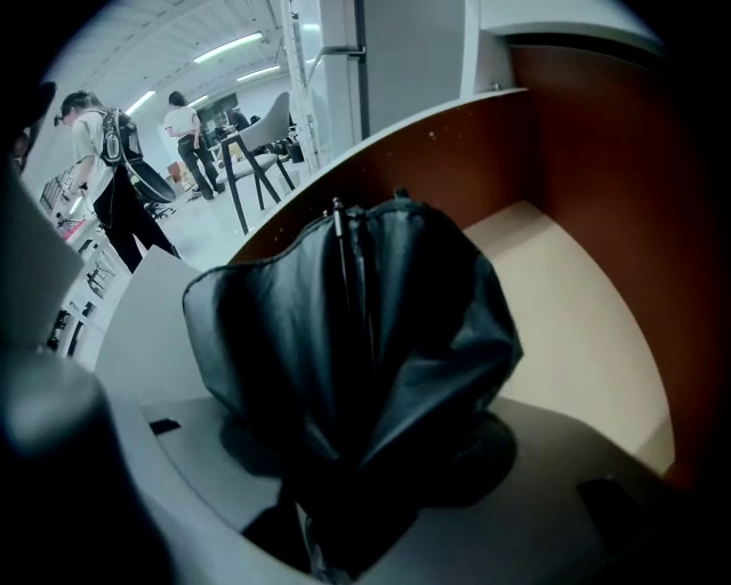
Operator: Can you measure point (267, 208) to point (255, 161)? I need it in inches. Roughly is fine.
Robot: Just about 23 inches.
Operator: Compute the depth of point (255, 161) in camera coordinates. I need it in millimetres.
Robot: 657 millimetres or so.
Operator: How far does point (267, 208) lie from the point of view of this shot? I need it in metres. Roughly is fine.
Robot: Point (267, 208) sits about 1.19 metres away.
